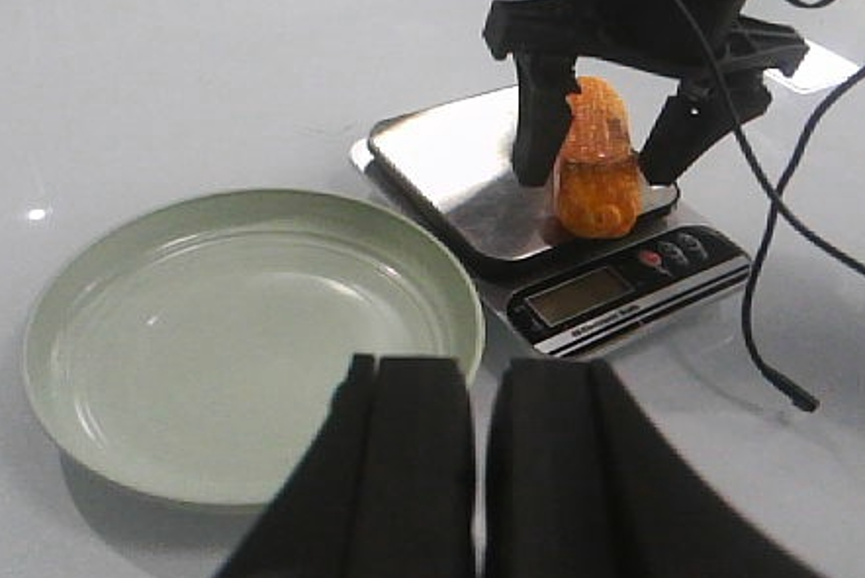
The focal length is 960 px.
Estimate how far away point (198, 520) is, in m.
0.376
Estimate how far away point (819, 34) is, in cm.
79.8
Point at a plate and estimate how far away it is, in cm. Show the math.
Location: (192, 343)
Edges: (59, 445), (420, 228)
Size in pixels = √((420 − 59)² + (445 − 228)²) = 421 px
True size ≈ 19.2 cm
Distance = focal length × true size / size in pixels = 960 × 19.2 / 421 = 43.8 cm
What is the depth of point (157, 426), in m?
0.402
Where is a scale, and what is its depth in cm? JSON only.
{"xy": [574, 294], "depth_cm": 47.0}
